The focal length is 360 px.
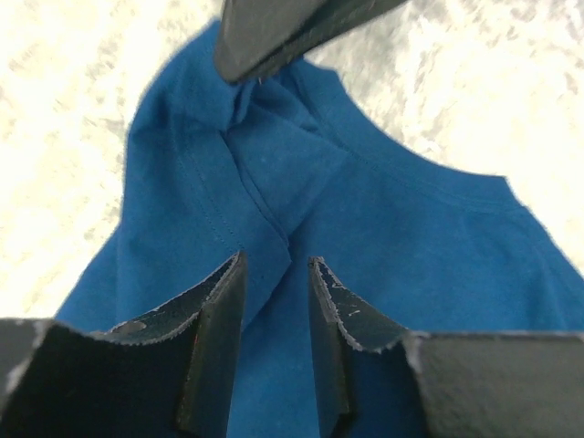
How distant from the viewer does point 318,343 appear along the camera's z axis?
0.101 metres

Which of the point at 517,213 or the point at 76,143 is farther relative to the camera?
the point at 517,213

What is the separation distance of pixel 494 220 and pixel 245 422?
0.632 feet

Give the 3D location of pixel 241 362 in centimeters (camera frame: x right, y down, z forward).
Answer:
(-2.6, 7.5, 18.8)

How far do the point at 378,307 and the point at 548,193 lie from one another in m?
0.150

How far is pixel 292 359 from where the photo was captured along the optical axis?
19.3 cm

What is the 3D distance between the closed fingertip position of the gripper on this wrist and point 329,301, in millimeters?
57

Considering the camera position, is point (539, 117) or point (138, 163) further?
point (539, 117)

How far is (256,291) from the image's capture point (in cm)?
19.1

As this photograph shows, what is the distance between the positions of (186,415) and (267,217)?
0.132 metres

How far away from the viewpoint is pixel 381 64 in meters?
0.246

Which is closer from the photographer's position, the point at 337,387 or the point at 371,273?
the point at 337,387

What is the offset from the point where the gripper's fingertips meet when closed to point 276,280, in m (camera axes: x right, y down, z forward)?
(-0.002, 0.014, 0.045)

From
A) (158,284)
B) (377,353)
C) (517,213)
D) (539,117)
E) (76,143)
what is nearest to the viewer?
(377,353)

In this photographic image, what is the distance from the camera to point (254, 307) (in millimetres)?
190

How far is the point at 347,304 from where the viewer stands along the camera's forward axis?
0.093m

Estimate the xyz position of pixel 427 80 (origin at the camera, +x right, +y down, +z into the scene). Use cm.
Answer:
(9.6, -9.9, 24.9)

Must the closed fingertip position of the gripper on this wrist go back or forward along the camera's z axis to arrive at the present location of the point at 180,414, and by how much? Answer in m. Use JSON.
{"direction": "back", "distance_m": 0.080}

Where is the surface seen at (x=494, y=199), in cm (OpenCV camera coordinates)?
(13.4, -1.4, 23.3)

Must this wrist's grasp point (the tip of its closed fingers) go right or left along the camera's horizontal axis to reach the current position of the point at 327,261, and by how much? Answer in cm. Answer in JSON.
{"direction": "right", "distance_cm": 2.7}

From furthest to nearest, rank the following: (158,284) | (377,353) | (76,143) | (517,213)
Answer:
(517,213)
(76,143)
(158,284)
(377,353)

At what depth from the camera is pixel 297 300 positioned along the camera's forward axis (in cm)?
20.0

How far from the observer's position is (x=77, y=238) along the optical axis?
19.5cm

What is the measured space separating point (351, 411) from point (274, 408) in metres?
0.146

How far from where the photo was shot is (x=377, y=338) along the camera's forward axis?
0.070 metres

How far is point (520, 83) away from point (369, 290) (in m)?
0.196
